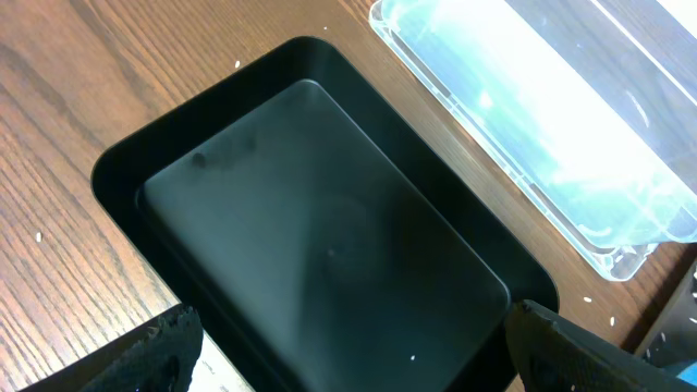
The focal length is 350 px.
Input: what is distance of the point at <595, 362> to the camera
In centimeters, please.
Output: Roughly 6.1 cm.
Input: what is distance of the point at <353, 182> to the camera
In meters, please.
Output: The camera is 0.274 m from the point at <353, 182>.
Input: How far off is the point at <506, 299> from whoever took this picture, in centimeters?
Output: Depth: 27.0 cm.
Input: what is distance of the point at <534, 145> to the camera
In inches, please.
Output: Roughly 11.8 in.
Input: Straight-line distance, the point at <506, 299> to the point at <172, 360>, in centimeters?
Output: Around 25.0 cm.
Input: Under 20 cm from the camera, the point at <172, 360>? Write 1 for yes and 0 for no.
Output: 1
